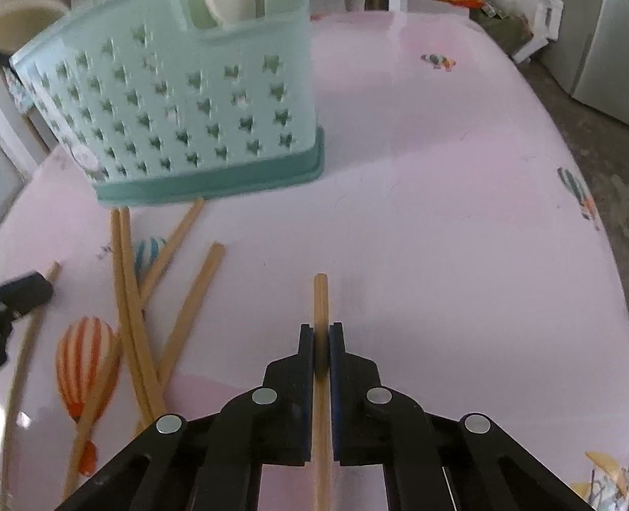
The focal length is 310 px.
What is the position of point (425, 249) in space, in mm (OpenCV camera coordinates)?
(57, -3, 153)

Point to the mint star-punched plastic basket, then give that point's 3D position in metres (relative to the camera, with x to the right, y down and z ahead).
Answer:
(195, 108), at (-0.060, -0.074, 0.136)

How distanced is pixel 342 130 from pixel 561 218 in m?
0.163

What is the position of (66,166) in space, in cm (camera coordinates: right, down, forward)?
(-26.8, -9.6, 24.7)

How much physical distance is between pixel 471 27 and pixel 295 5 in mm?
449

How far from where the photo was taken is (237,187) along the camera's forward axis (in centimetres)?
18.5

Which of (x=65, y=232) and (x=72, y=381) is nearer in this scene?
(x=72, y=381)

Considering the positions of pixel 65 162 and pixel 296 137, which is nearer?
pixel 296 137

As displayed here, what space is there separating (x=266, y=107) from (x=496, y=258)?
141 millimetres

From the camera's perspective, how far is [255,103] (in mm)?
139

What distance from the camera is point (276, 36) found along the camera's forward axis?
0.361 feet

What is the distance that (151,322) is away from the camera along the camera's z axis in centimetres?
14.8

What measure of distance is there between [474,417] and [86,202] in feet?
0.938

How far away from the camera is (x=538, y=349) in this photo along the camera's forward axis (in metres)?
0.115

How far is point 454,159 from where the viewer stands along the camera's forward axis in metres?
0.188

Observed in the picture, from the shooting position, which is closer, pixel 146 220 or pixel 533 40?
pixel 146 220

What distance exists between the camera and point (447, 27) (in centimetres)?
36.0

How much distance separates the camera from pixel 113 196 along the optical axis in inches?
7.58
